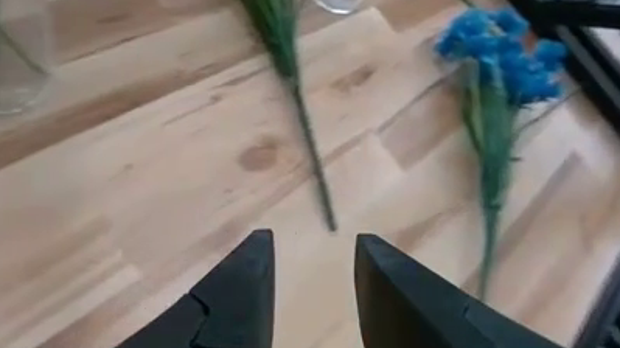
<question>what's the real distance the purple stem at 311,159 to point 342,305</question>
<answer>10.1 cm</answer>
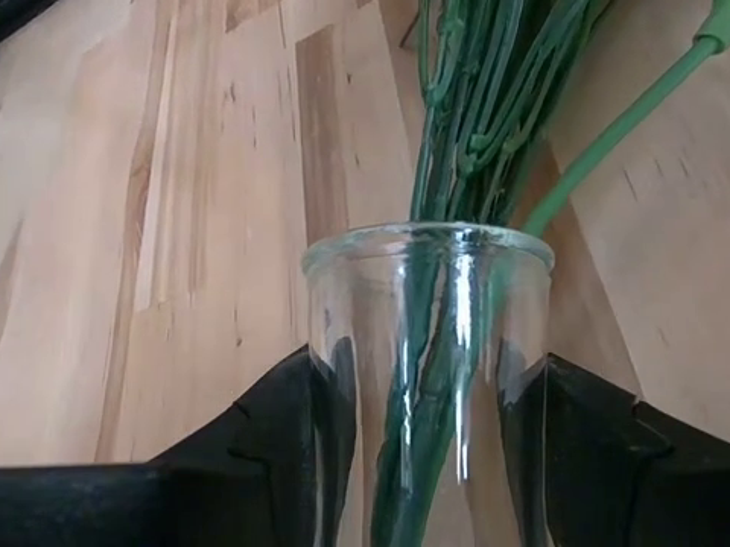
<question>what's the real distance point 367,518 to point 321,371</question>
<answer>2.6 cm</answer>
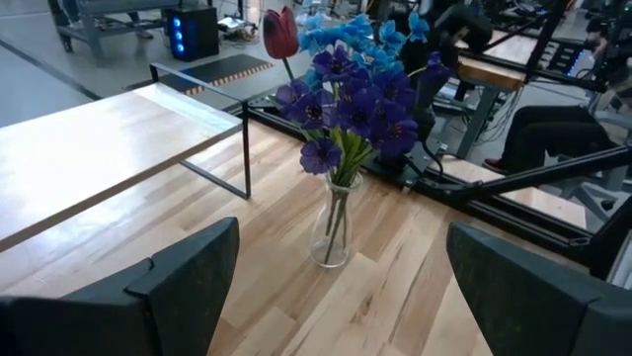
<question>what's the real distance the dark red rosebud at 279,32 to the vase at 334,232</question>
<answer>25.9 cm</answer>
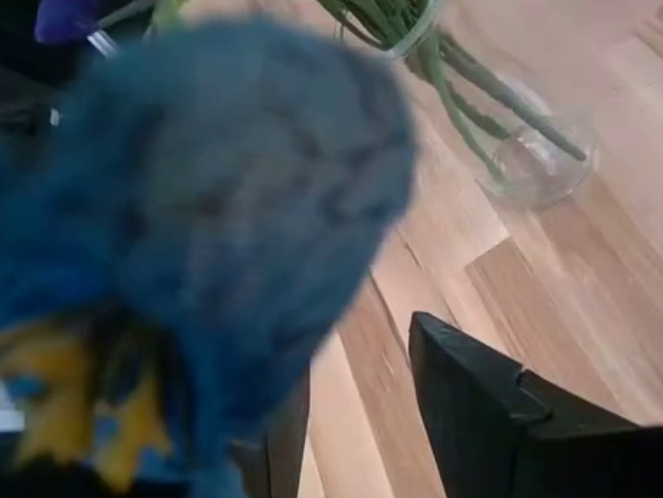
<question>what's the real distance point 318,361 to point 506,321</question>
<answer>13.8 cm</answer>
